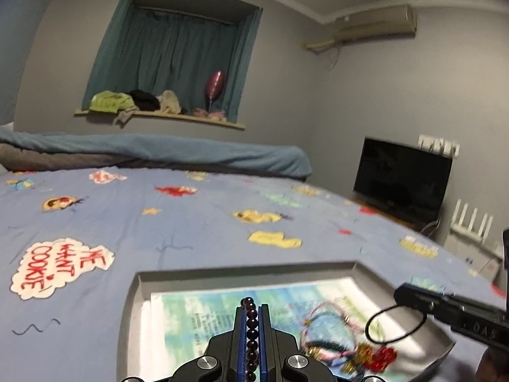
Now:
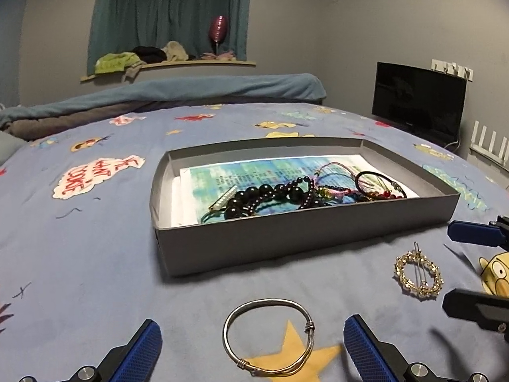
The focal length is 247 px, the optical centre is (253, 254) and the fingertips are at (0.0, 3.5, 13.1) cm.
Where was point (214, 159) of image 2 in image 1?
[190, 286]
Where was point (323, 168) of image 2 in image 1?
[314, 312]
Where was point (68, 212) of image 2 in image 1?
[25, 329]
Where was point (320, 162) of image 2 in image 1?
[308, 295]
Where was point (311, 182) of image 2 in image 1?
[299, 335]
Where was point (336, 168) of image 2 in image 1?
[327, 308]
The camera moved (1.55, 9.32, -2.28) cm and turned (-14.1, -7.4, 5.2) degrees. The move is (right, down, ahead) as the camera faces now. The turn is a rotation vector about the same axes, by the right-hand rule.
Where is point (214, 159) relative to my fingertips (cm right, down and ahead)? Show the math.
Match in image 1: (190, 286)
Lens distortion: too large to triangulate
Depth by eye: about 29.0 cm
Right of the camera: about -4.9 cm
Down from the camera: about -11.9 cm
From the fingertips = (right, down, depth) - fingertips = (-4.9, -11.9, 29.0) - (0.0, 3.5, 13.1) = (-4.9, -15.4, 15.9) cm
Between the fingers? no
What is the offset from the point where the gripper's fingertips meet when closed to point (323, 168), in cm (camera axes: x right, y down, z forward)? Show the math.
Match in image 1: (314, 312)
Lens distortion: too large to triangulate
Depth by eye: about 29.3 cm
Right of the camera: about 8.9 cm
Down from the camera: about -11.0 cm
From the fingertips = (right, down, depth) - fingertips = (8.9, -11.0, 29.3) - (0.0, 3.5, 13.1) = (8.9, -14.5, 16.2) cm
Between the fingers? no
